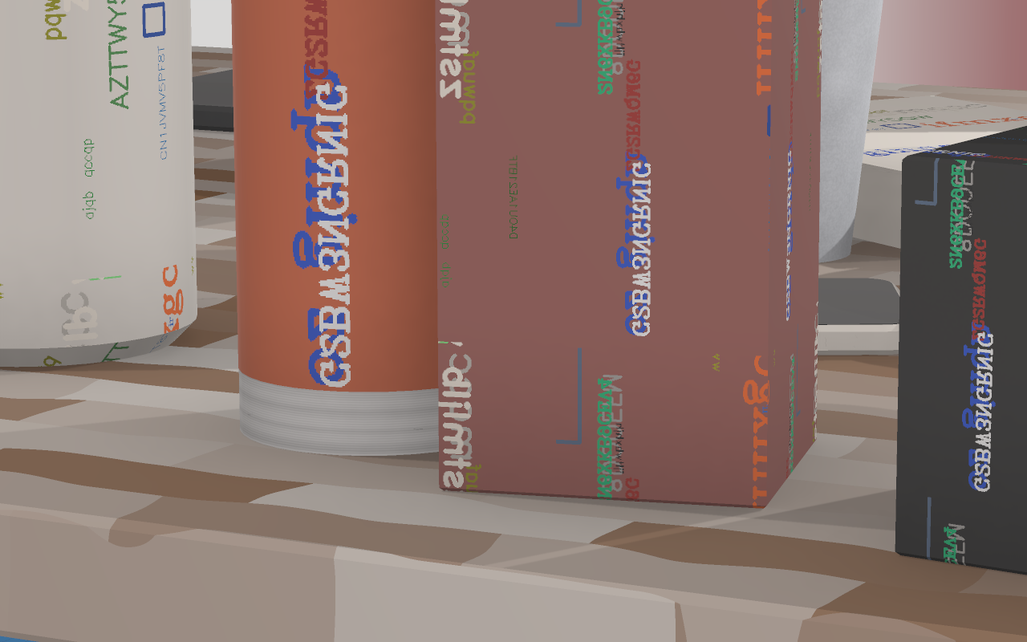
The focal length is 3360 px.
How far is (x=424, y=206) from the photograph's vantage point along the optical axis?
30.08 inches

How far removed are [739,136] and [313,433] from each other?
5.21 inches

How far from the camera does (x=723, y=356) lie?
2.351ft

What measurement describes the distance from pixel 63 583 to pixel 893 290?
0.30 meters

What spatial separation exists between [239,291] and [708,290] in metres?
0.13

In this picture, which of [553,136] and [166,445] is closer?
[553,136]

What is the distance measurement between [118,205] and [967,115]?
0.41 metres

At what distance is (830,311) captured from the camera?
90.2cm

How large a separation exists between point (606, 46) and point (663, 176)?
3.0 cm

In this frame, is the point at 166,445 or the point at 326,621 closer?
the point at 326,621

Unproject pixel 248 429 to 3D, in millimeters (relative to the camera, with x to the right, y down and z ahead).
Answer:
(-62, 26, 790)

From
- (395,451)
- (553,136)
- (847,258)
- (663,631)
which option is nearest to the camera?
(663,631)

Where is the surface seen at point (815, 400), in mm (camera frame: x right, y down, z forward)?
(70, 18, 780)

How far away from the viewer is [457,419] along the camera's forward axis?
0.73m

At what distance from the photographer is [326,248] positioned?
76.4 centimetres

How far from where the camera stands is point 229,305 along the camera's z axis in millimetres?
961

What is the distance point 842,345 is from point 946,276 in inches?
8.62

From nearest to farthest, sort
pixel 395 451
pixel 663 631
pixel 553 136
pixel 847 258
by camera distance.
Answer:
1. pixel 663 631
2. pixel 553 136
3. pixel 395 451
4. pixel 847 258

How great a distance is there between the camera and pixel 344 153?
75.9 cm

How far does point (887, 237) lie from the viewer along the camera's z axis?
1.06 metres

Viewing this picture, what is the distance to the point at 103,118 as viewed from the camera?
86.3 cm

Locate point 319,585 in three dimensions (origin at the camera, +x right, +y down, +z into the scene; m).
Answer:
(-0.040, 0.054, 0.692)
